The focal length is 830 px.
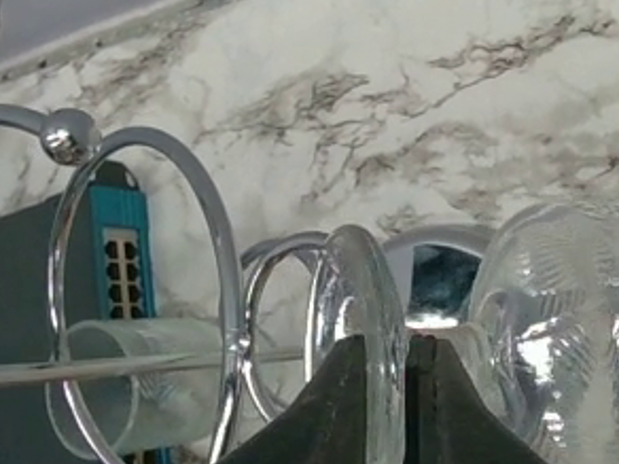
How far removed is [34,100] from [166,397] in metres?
0.322

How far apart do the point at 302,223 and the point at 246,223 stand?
0.043m

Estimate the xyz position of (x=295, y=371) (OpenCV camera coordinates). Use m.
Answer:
(-0.007, 0.082, 0.495)

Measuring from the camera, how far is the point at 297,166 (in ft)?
1.637

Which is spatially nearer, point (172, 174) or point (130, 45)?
point (172, 174)

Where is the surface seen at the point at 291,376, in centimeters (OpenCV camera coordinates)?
(-1.0, 8.5, 49.6)

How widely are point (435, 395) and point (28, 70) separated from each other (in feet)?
2.051

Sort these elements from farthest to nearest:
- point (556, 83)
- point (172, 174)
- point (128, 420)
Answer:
point (172, 174) → point (128, 420) → point (556, 83)

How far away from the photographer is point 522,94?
41.0 centimetres

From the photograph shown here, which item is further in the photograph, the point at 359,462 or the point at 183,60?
the point at 183,60

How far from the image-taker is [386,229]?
45.7cm

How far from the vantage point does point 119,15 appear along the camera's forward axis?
0.612 metres

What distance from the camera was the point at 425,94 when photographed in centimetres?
44.7

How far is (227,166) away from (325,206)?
0.082 m

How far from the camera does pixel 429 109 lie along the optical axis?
445mm

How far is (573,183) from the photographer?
1.279 ft

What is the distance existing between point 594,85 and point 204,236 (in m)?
0.265

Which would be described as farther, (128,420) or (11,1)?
(11,1)

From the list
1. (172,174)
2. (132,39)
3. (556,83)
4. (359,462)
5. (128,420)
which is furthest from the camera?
(132,39)

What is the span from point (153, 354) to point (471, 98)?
207 mm

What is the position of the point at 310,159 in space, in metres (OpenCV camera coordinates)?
(0.002, -0.042, 0.493)

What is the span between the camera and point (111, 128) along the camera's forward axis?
60.8 centimetres

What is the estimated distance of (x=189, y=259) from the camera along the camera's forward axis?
54.9 centimetres
